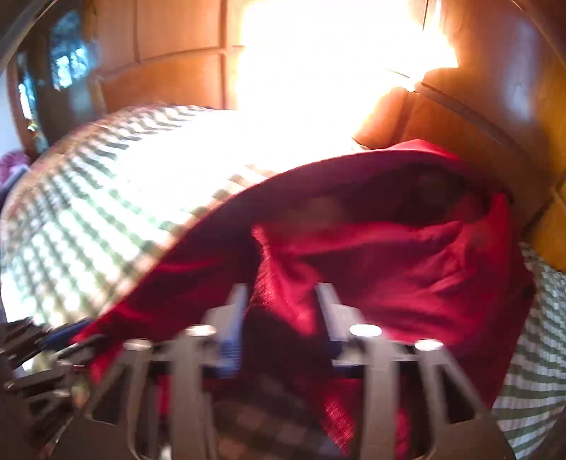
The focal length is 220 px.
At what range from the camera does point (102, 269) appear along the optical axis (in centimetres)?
18.0

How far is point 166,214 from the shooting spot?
0.235 metres

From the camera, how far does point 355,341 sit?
72mm

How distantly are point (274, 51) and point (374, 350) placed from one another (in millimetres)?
468

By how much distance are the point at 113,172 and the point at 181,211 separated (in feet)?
0.640

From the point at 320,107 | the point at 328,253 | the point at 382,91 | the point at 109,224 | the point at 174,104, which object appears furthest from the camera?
the point at 174,104

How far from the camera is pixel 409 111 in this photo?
30.3 centimetres

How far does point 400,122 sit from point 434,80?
0.377ft

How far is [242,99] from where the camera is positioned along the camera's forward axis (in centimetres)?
41.3

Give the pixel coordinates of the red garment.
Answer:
(389, 255)

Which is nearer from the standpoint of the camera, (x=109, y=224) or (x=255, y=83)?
(x=109, y=224)

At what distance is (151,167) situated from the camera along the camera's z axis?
293 mm

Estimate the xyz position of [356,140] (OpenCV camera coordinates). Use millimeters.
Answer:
(146, -195, 396)

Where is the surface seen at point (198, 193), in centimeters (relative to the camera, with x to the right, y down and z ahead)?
(-11.0, -5.7, 26.6)

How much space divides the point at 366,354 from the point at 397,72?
41.8cm

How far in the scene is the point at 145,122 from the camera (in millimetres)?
414

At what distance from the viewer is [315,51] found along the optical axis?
0.947ft

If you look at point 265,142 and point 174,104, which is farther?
point 174,104
